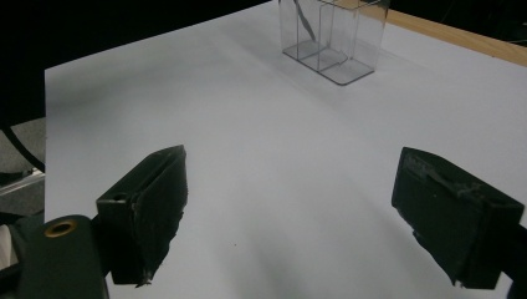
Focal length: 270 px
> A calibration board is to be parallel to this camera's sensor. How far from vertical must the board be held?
roughly 45°
